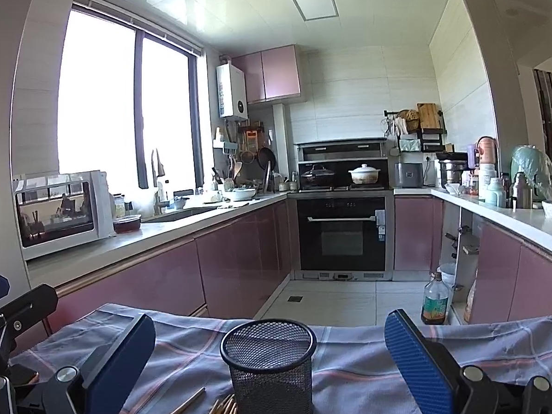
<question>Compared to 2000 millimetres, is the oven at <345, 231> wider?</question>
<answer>no</answer>
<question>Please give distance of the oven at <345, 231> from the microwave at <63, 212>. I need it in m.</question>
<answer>2.020 metres</answer>
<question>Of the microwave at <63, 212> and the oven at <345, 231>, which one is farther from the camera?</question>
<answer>the oven</answer>
